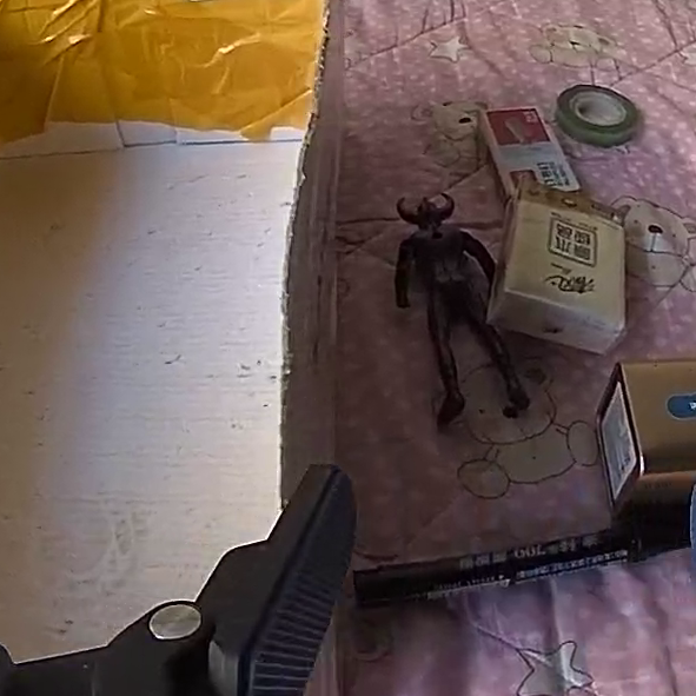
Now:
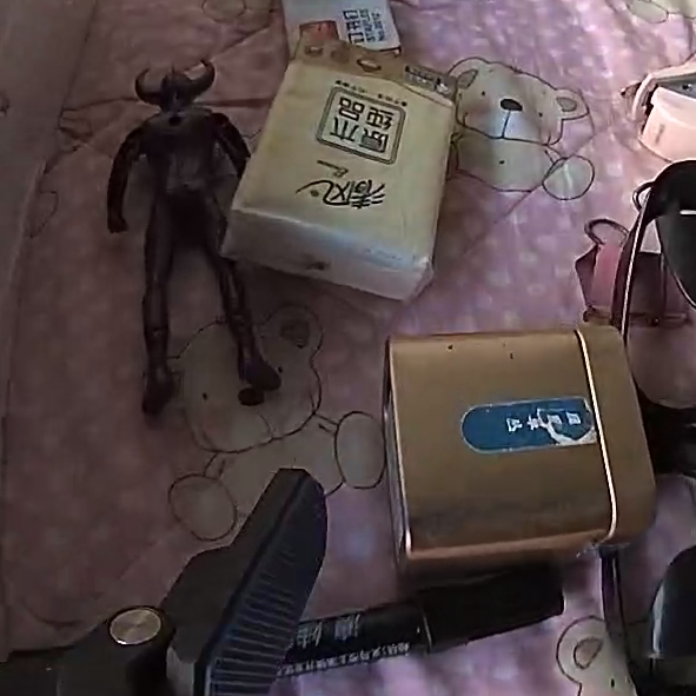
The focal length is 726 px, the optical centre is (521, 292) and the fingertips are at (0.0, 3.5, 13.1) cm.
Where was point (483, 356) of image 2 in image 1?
[673, 369]
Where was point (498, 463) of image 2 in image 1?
[687, 425]
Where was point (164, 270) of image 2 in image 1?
[445, 332]
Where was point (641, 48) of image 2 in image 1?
out of view
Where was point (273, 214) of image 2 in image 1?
[532, 296]
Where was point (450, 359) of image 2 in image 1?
[656, 370]
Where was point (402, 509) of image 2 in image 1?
[626, 462]
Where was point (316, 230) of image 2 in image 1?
[557, 306]
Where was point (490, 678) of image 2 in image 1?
[672, 579]
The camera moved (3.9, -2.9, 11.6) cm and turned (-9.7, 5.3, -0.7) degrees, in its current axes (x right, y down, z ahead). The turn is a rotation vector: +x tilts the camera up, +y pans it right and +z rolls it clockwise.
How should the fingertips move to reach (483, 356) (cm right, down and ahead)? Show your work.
Match in image 1: (673, 369)
Lens distortion: small
Without the rotation = (673, 369) rotated by (9.7, -5.3, 0.7) degrees = (603, 247)
Parallax in x = 603 - 483 = 120 px
Pixels from centre = 603 - 521 = 82 px
Depth = (focal length · move right - pixels from centre · move ahead) / parallax = (726 · 3.9 - 82 · 11.6) / 120 = (2831.4 - 951.2) / 120 = 1880.2 / 120 = 15.7 cm
Right of the camera = (x - centre x) · depth / focal length = (483 - 521) · 15.7 / 726 = -0.8 cm
Down from the camera = (y - centre y) · depth / focal length = (356 - 292) · 15.7 / 726 = 1.4 cm
From the fingertips = (right, down, depth) - fingertips = (-0.8, 1.4, 15.7) - (0.0, 3.5, 13.1) = (-0.8, -2.1, 2.6) cm
Between the fingers? no
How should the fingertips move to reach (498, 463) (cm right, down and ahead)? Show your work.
Match in image 1: (687, 425)
Lens distortion: small
Without the rotation = (687, 425) rotated by (9.7, -5.3, 0.7) degrees = (615, 301)
Parallax in y = 301 - 463 = -162 px
Pixels from centre = 301 - 292 = 9 px
Depth = (focal length · move down - pixels from centre · move ahead) / parallax = (726 · (-2.9) - 9 · 11.6) / (-162) = (-2105.4 - 104.4) / (-162) = -2209.8 / (-162) = 13.6 cm
Right of the camera = (x - centre x) · depth / focal length = (498 - 521) · 13.6 / 726 = -0.4 cm
Down from the camera = (y - centre y) · depth / focal length = (463 - 292) · 13.6 / 726 = 3.2 cm
From the fingertips = (right, down, depth) - fingertips = (-0.4, 3.2, 13.6) - (0.0, 3.5, 13.1) = (-0.4, -0.3, 0.5) cm
Between the fingers? maybe
